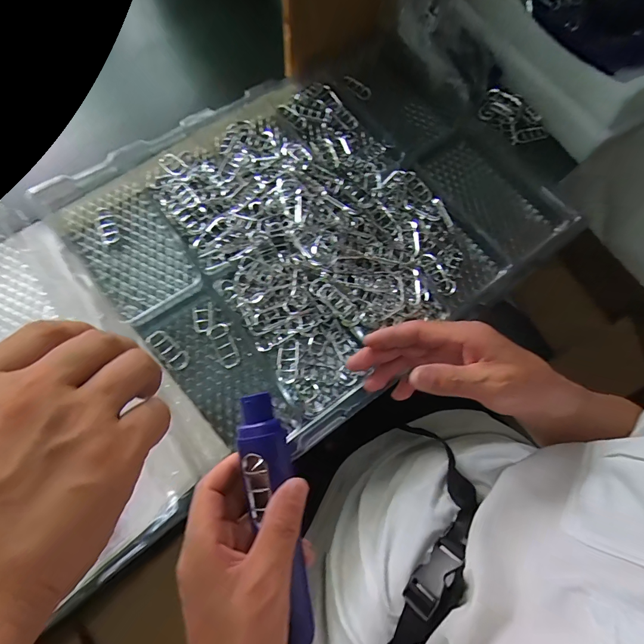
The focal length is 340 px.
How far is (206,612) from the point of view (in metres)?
0.203

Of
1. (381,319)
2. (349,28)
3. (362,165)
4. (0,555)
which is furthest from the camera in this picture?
(349,28)

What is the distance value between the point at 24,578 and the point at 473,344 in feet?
0.912

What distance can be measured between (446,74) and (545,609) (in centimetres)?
59.6

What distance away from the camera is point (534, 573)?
0.812 feet

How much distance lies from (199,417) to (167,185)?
0.297 meters

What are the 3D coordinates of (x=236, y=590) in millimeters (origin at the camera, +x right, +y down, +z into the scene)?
(-51, 161, 207)

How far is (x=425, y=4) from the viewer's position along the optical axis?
0.502 m

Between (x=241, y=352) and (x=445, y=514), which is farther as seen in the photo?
(x=241, y=352)

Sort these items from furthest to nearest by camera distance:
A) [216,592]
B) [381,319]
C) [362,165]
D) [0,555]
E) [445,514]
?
[362,165] > [381,319] > [445,514] > [216,592] > [0,555]

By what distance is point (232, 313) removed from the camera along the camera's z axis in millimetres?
394

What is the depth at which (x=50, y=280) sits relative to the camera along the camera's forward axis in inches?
15.36

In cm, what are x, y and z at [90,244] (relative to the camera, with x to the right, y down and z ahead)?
(-28.4, -9.6, 42.4)

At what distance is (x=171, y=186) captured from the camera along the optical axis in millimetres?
444

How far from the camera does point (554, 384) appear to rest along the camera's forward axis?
10.99 inches

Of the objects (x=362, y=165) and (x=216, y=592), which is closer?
(x=216, y=592)

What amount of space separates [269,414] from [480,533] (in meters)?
0.205

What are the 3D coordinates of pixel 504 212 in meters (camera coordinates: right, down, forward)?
(0.244, -0.146, 0.460)

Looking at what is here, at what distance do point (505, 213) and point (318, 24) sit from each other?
494 millimetres

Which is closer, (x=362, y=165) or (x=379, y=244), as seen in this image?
(x=379, y=244)

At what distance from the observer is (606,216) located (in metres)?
0.784

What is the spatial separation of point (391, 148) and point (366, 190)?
0.095 metres

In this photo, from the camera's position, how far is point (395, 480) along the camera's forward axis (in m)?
0.396
